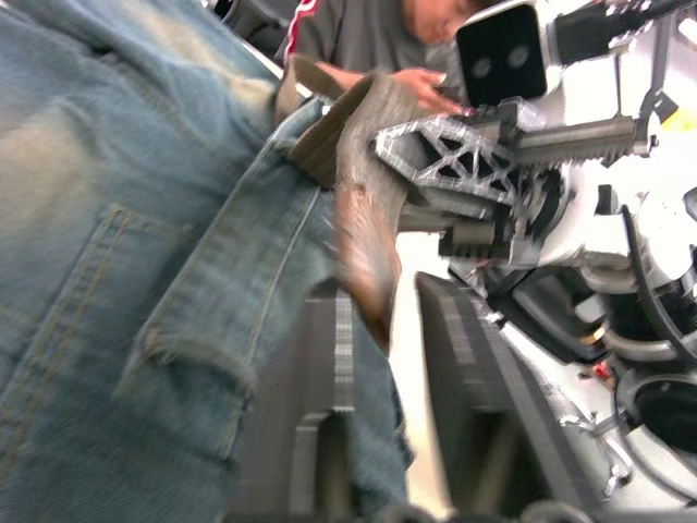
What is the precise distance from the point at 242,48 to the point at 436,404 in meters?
0.514

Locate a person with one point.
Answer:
(370,45)

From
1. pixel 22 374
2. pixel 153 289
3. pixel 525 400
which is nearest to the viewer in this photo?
pixel 525 400

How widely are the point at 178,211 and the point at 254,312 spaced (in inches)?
2.64

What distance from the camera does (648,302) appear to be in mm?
249

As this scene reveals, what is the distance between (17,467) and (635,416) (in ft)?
1.051

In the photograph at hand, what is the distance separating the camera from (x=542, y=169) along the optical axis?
16.7 centimetres

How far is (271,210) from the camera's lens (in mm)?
244

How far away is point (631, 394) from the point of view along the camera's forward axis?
0.275m

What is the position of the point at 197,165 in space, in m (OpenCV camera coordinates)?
(-0.088, -0.054, 0.251)

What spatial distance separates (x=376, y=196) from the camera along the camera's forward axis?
4.60 inches

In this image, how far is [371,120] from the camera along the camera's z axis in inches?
4.91

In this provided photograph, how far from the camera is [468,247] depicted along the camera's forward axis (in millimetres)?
176

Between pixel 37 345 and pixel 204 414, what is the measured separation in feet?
0.178

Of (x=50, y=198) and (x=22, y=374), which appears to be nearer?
(x=22, y=374)

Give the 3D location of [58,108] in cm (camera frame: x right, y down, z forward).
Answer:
(-14.7, -7.6, 21.8)

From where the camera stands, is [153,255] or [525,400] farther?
[153,255]

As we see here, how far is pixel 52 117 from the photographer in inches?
8.30
